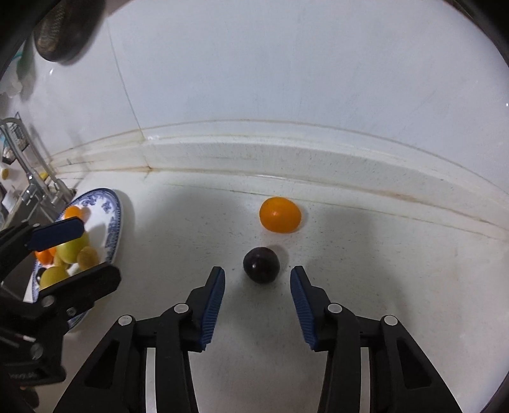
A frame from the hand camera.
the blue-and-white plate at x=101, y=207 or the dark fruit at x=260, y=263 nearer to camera The dark fruit.
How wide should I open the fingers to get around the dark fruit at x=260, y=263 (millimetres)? 27 mm.
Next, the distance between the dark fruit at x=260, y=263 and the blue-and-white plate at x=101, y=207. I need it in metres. 0.231 m.
